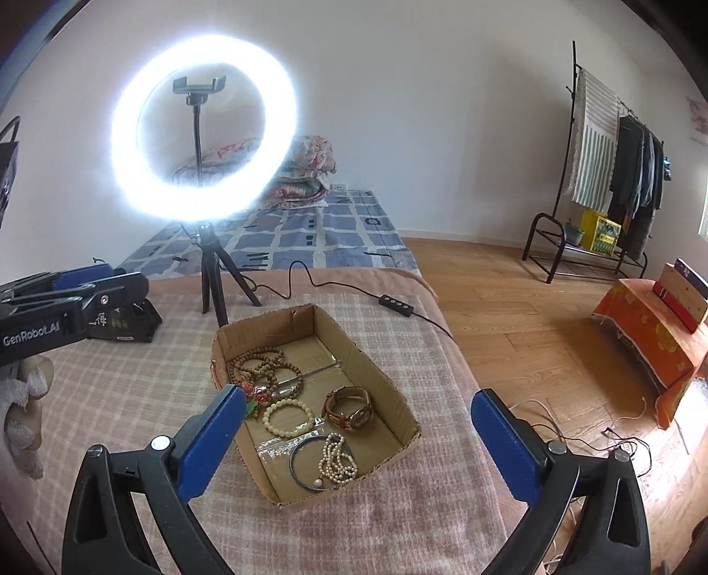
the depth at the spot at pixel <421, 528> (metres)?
It's 0.209 metres away.
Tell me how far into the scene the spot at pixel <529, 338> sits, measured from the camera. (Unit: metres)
I'd estimate 0.980 metres.
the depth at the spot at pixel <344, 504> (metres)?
Looks like 0.234 metres.
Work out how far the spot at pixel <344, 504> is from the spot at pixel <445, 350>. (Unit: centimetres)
Somewhere around 30.1 centimetres.
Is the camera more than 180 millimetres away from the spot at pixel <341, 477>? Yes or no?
Yes.
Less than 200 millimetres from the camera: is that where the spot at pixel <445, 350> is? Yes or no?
No.
